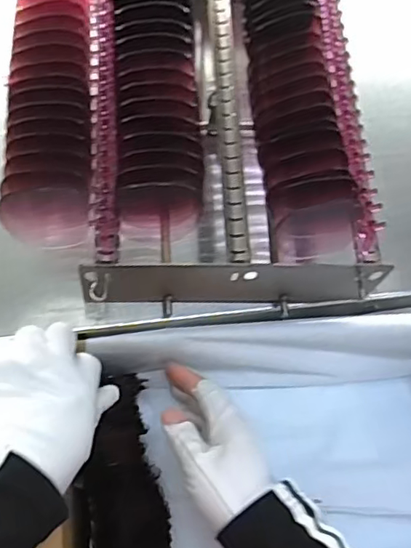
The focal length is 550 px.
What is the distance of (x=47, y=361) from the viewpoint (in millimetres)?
342

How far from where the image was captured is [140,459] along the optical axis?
412 millimetres

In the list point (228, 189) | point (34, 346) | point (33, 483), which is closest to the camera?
point (33, 483)

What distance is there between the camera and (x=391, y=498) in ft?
1.442

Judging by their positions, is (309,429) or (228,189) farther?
(309,429)

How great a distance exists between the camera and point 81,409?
33.6 cm

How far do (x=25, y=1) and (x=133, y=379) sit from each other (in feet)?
0.934

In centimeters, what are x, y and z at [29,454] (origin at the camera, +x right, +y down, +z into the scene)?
(-10.2, 10.5, 30.0)

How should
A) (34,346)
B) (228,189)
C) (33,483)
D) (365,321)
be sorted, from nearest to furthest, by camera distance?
(33,483) → (34,346) → (228,189) → (365,321)

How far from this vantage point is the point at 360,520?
0.436 metres

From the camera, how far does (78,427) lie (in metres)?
0.331

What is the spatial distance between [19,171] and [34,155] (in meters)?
0.014

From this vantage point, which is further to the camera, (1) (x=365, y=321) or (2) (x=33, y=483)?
(1) (x=365, y=321)

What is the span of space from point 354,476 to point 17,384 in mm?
283

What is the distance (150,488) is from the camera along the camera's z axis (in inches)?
16.00

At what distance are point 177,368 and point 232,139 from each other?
0.172m

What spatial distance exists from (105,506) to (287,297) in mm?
209

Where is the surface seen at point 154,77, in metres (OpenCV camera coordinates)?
(-0.034, -0.124, 0.368)

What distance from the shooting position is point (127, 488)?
0.401m

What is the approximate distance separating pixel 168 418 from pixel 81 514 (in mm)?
101

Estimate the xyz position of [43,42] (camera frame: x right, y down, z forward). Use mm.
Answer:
(-110, -154, 380)

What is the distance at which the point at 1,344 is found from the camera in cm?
34.2

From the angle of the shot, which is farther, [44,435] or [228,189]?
[228,189]
